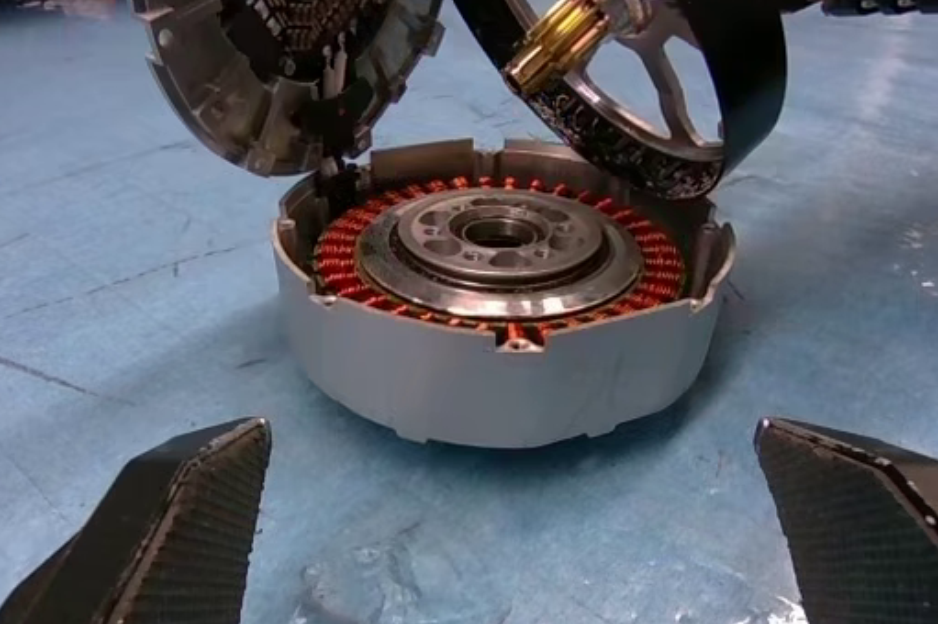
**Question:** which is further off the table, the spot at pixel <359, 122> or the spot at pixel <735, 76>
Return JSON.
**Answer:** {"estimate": "spot at pixel <735, 76>"}

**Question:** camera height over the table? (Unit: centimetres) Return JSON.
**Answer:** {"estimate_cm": 10.1}

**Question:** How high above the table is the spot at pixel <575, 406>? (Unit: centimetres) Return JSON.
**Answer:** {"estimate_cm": 1.9}

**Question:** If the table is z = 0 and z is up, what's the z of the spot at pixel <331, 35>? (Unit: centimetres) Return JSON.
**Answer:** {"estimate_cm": 6.1}

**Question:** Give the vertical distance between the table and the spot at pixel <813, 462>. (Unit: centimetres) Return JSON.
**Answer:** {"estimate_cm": 3.8}

